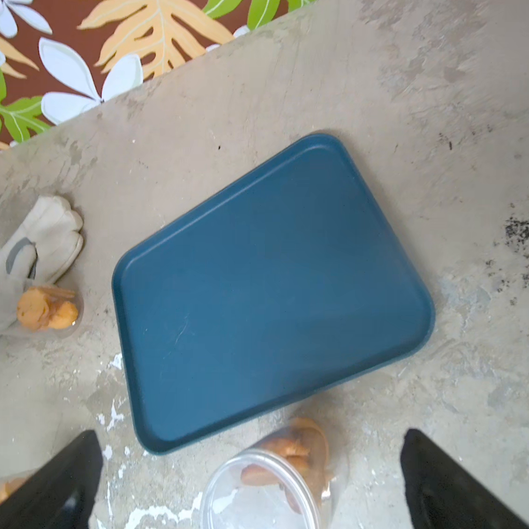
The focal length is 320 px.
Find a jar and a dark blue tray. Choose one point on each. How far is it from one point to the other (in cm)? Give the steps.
Jar: pixel (267, 505), depth ~ 16.3 cm
Dark blue tray: pixel (273, 297), depth ~ 31.1 cm
Difference across the image ~ 9.0 cm
Depth difference = 31.1 - 16.3 = 14.8 cm
Distance = sqrt(difference across the image**2 + depth difference**2) = sqrt(9.0**2 + 14.8**2) = 17.3 cm
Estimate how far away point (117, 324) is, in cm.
37.2
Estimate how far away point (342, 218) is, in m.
0.300
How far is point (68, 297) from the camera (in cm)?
41.5
